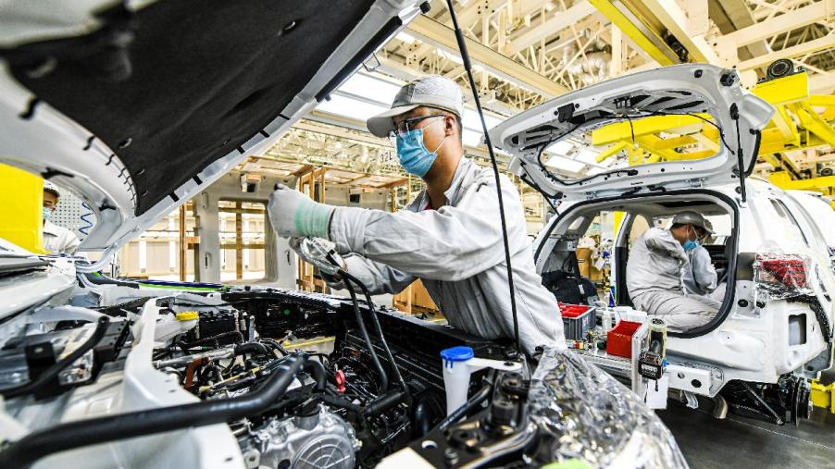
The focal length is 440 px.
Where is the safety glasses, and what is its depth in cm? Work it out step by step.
Pixel: (410, 124)
Edge pixels: (389, 133), (442, 114)
Size in the image = √((442 - 389)² + (133 - 114)²) = 56 px
Actual size ≈ 15.8 cm
Distance = focal length × actual size / size in the image = 440 × 15.8 / 56 = 124.1 cm
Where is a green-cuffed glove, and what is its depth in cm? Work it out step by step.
Pixel: (298, 214)
Edge pixels: (269, 202), (328, 228)
Size in the image = √((328 - 269)² + (228 - 202)²) = 64 px
Actual size ≈ 14.2 cm
Distance = focal length × actual size / size in the image = 440 × 14.2 / 64 = 97.6 cm
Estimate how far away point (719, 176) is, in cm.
182.2
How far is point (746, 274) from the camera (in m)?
1.542
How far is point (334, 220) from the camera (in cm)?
96.7
